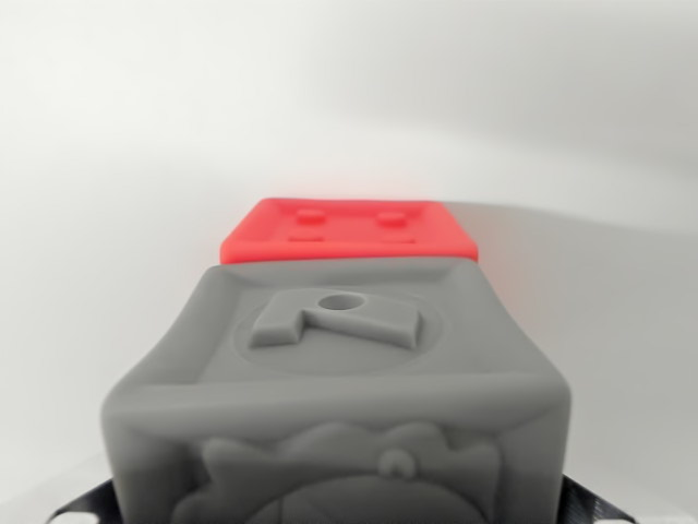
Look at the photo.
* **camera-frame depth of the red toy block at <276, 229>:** 13.1 centimetres
